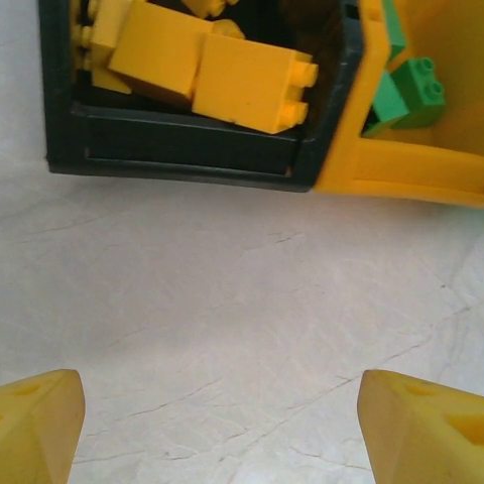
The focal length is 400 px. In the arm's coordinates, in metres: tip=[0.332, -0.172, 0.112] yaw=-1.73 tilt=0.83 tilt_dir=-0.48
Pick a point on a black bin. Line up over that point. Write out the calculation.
Black bin: at (185, 151)
Where the gripper would land: (153, 384)
Offset right in the picture ≈ 0.002 m
Offset up in the picture ≈ 0.094 m
Picture right, in the arm's axes = (cos(yaw), sin(yaw)) = (cos(-1.73), sin(-1.73)) = (-0.159, -0.987)
Picture up, in the arm's axes = (-sin(yaw), cos(yaw)) = (0.987, -0.159)
Move = offset right * picture right + offset up * picture up = 0.002 * (-0.159, -0.987) + 0.094 * (0.987, -0.159) = (0.092, -0.017) m
Goal = tip + move = (0.332, -0.172) + (0.092, -0.017) = (0.424, -0.189) m
Length of the move = sqrt(0.092^2 + (-0.017)^2) = 0.094 m
Already lined up (within 0.02 m)? 0.094 >= 0.02, so no
